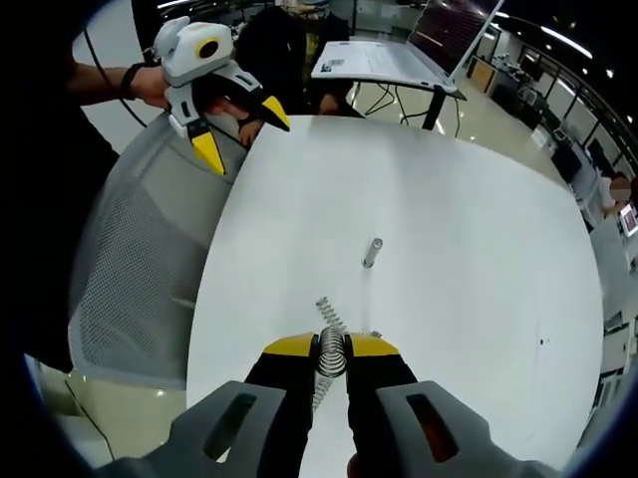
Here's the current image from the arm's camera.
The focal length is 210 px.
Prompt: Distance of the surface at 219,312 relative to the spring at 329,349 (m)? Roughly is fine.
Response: That's roughly 0.20 m.

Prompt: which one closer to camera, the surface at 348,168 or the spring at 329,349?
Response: Pretty sure it's the spring at 329,349.

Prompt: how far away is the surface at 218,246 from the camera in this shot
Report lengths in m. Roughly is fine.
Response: Around 0.28 m.

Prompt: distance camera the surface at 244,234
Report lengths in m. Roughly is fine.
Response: Approximately 0.29 m.

